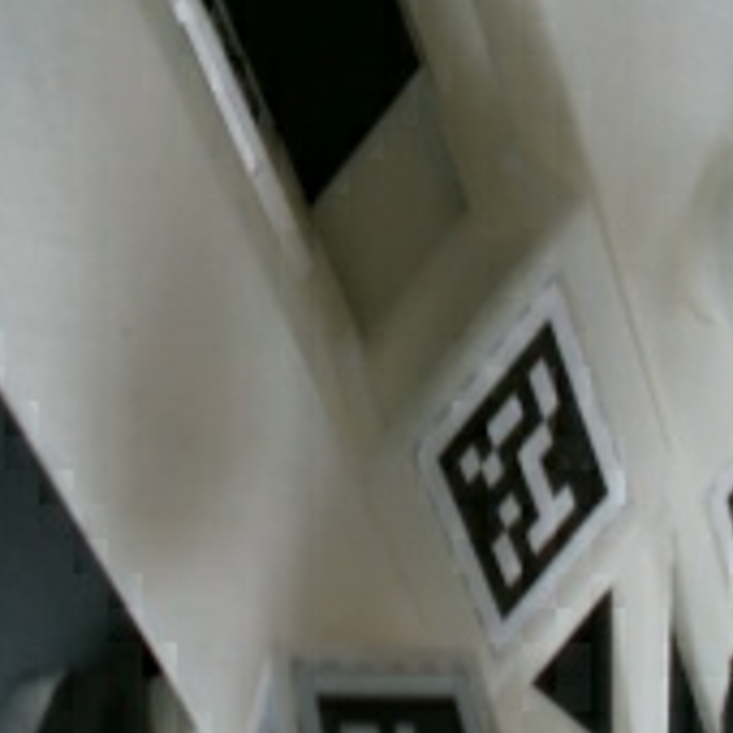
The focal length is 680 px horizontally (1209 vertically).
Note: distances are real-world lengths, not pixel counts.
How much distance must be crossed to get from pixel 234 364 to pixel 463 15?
87 mm

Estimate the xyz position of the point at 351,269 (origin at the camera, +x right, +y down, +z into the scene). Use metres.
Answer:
(-0.004, -0.015, 0.185)

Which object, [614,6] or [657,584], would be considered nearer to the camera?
[614,6]

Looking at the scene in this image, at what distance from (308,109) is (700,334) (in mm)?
111

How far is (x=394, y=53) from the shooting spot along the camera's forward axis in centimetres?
18.2

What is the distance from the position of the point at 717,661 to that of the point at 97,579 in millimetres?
157

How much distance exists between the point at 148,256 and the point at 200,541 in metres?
0.022

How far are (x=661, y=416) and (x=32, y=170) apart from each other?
0.282 feet

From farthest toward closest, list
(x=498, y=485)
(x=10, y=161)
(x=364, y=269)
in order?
(x=364, y=269), (x=498, y=485), (x=10, y=161)

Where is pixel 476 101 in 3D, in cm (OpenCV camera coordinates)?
(2.5, -3.4, 15.6)

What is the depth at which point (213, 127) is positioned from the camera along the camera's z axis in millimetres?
84

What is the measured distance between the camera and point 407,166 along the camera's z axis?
18.4 cm

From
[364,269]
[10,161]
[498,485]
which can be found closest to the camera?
[10,161]

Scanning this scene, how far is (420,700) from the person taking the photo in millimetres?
84

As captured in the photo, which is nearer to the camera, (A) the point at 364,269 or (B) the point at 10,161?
(B) the point at 10,161

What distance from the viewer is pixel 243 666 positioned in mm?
95

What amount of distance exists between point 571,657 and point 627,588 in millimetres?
111

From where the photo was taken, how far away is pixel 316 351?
0.093 meters

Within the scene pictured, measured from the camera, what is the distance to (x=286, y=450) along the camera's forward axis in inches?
3.54

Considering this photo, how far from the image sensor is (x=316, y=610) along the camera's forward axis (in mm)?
95

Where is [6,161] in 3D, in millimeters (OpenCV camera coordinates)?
(-40, -13, 78)

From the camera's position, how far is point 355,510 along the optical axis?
9.3 cm

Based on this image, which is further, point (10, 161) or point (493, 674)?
point (493, 674)
